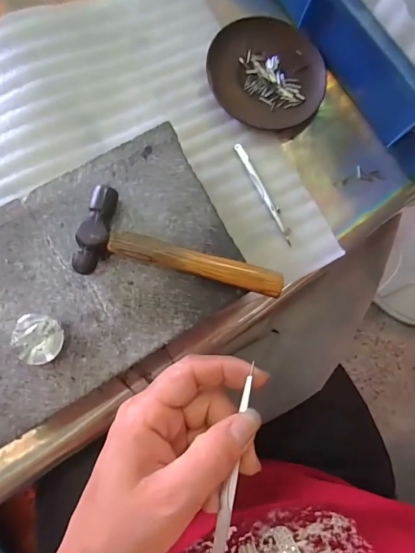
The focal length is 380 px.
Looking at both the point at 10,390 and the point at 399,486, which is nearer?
the point at 10,390

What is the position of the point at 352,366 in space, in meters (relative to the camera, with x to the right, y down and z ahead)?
(0.355, 0.219, 0.934)

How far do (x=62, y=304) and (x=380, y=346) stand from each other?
2.849 feet

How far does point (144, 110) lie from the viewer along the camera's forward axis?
37.2 cm

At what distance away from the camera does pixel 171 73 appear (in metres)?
0.380

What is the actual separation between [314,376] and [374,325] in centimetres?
60.0

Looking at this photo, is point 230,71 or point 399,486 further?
point 399,486

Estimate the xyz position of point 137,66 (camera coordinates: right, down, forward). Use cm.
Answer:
(-6.8, -20.4, 37.3)

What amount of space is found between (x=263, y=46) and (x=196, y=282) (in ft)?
0.851

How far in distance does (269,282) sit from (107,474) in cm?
16.7

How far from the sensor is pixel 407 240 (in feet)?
3.032

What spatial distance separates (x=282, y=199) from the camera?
369mm

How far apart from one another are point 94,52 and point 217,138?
0.460 feet

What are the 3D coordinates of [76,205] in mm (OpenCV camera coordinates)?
(-100, -54, 291)

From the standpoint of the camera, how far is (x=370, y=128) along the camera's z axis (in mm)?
386

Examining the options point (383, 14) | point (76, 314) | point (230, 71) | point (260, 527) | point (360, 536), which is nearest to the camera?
point (360, 536)

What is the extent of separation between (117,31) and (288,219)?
0.246m

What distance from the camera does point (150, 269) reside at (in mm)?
291

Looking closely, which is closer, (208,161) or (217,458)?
(217,458)

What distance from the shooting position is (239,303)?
0.354m

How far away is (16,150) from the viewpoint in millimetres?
341

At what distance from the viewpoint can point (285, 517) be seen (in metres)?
0.244

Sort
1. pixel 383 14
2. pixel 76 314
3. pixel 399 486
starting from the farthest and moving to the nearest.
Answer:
pixel 399 486
pixel 383 14
pixel 76 314
